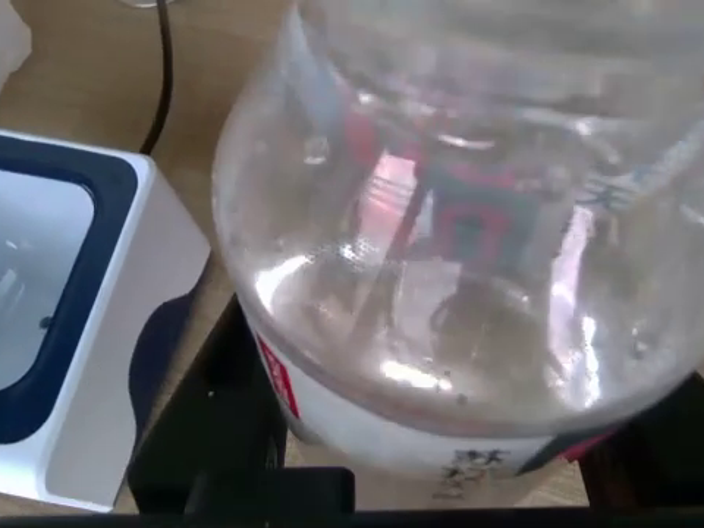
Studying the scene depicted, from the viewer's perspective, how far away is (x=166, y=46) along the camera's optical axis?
0.910 feet

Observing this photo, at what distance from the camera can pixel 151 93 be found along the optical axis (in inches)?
10.41

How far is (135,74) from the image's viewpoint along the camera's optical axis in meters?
0.27

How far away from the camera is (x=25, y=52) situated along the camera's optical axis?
0.27 m

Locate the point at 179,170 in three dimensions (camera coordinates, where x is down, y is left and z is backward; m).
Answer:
(-0.046, 0.084, -0.242)

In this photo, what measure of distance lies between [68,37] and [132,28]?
3.5 cm

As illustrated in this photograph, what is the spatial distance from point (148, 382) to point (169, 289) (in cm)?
3.4

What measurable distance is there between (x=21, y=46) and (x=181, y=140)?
10.3 cm

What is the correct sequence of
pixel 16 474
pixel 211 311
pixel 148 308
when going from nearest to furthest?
pixel 16 474
pixel 148 308
pixel 211 311

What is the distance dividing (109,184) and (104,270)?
0.03 metres

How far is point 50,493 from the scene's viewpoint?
0.14m

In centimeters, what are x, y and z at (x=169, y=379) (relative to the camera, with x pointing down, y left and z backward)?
(4.5, 7.2, -19.4)

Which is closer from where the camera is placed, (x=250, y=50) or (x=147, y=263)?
(x=147, y=263)

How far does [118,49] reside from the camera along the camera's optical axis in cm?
27.9

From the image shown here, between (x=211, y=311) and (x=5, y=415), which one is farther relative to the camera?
(x=211, y=311)

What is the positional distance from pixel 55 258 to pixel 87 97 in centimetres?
14.7

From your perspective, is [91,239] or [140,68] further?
[140,68]

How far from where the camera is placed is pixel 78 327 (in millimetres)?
143

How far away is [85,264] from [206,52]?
0.573 feet

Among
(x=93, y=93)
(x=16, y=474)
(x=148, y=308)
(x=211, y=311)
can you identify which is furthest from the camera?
(x=93, y=93)

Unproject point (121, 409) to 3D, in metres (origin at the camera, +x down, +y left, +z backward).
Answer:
(0.048, 0.075, -0.161)

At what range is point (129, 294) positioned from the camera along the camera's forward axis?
0.15 m

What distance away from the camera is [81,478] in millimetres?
147
